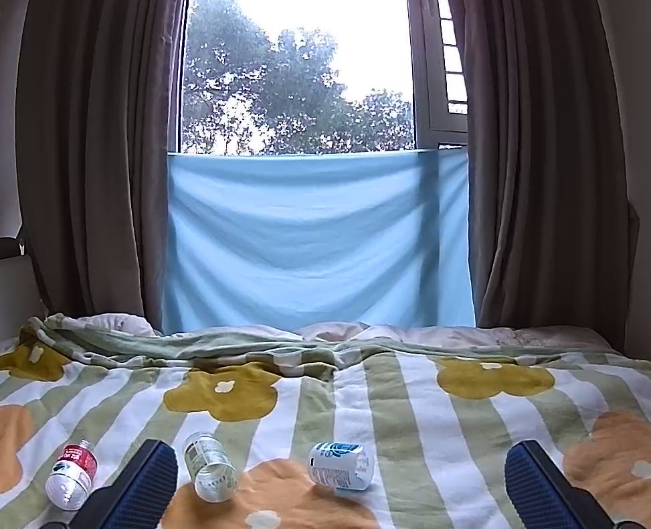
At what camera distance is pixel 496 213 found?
1.209 metres

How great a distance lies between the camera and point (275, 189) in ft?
4.527

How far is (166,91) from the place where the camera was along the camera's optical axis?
1.210 m

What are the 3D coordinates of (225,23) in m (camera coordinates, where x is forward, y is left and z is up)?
(1.346, 0.380, 0.935)

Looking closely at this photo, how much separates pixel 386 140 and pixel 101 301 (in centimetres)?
110.3

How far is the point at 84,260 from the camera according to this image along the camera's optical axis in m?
1.206

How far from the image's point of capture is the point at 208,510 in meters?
0.453

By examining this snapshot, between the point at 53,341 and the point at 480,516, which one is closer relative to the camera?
the point at 480,516

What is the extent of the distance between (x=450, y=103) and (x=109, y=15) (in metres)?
1.250

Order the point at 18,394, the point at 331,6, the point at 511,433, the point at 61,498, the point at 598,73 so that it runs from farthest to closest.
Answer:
the point at 331,6 > the point at 598,73 > the point at 18,394 > the point at 511,433 > the point at 61,498

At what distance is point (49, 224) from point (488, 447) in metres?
1.445

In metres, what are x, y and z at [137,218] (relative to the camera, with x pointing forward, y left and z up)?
(1.239, 0.607, 0.166)

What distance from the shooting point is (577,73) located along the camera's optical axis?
1110 millimetres

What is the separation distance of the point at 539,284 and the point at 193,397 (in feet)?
3.519

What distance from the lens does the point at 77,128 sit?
1166mm

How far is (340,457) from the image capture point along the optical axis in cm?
48.9

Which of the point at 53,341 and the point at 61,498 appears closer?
the point at 61,498

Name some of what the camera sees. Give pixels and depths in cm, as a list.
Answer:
- blue cloth [318,239]: 139.2 cm
- green-label bottle [211,467]: 47.2 cm
- red-label bottle [70,472]: 43.5 cm
- blue label [340,465]: 48.4 cm
